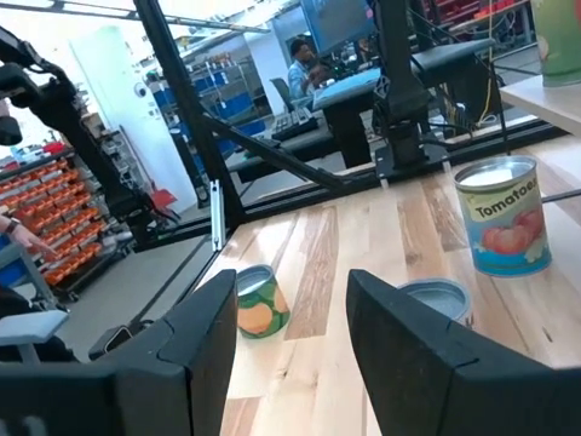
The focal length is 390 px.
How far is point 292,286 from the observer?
520 millimetres

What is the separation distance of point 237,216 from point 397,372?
0.78 meters

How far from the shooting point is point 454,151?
739mm

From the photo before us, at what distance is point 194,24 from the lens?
4163mm

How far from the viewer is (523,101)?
0.40m

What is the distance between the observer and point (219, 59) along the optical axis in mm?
4270

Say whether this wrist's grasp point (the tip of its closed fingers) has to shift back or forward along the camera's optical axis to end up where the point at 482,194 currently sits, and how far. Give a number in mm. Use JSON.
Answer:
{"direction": "forward", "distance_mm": 259}

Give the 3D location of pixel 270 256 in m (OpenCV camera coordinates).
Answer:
(-0.033, 0.061, 0.634)

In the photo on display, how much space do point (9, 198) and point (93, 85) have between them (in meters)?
1.46

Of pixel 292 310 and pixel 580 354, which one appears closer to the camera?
pixel 580 354

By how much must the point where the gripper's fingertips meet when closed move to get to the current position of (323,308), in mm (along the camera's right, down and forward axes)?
(36, 82, 339)

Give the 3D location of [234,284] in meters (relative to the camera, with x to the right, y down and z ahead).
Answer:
(-0.014, 0.016, 0.097)

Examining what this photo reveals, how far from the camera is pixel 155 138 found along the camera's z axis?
425.0 centimetres

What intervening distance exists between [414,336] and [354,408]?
0.27 m

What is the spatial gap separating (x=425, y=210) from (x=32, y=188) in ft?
12.37

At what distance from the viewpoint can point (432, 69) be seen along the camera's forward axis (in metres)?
1.04

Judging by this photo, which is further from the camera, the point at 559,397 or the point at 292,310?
the point at 292,310

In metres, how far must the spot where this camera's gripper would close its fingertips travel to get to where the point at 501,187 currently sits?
0.31

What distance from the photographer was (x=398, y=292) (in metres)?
0.09

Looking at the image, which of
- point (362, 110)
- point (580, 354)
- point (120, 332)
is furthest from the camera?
point (362, 110)

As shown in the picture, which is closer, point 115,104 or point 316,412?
point 316,412

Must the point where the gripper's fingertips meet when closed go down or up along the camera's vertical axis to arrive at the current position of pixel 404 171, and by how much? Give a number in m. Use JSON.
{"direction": "up", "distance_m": 0.103}

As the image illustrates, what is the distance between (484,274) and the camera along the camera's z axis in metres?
0.41

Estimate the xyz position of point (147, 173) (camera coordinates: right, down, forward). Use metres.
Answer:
(-1.611, -0.497, 4.300)

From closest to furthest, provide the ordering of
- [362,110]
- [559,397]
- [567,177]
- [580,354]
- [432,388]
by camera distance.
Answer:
[559,397]
[432,388]
[580,354]
[567,177]
[362,110]

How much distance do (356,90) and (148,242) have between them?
27.52 inches

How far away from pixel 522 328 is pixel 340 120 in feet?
2.97
